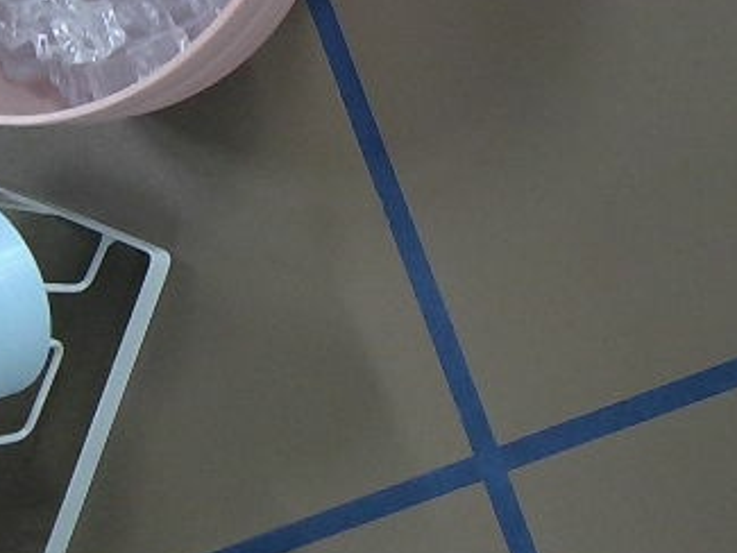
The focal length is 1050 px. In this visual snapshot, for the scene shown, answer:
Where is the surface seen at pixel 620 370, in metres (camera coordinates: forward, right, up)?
(0.392, 0.094, -0.035)

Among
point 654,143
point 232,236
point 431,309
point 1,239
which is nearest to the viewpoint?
point 1,239

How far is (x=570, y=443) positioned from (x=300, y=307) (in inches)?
4.73

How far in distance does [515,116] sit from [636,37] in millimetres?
56

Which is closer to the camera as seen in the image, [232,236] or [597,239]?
[597,239]

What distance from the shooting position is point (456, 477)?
411mm

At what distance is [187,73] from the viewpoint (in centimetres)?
36.8

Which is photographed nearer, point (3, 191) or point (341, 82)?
point (341, 82)

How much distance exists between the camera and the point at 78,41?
403 mm

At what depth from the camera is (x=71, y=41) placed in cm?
40.5

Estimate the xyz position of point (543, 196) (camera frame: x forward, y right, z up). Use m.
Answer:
(0.403, 0.067, 0.031)

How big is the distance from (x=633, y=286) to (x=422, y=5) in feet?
0.46

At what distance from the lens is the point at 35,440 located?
46.9cm

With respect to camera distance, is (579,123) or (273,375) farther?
(273,375)

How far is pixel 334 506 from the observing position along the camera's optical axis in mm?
427

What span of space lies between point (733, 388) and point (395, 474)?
133 mm

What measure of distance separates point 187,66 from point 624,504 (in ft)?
0.73

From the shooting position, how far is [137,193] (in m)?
0.46

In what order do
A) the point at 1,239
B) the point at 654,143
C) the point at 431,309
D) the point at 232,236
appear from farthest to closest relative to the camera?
the point at 232,236
the point at 431,309
the point at 654,143
the point at 1,239

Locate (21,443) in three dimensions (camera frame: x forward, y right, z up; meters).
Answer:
(0.471, -0.145, -0.069)

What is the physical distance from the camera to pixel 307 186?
0.43 metres

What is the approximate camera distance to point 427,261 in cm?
41.8

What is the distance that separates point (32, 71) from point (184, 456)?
0.17 m
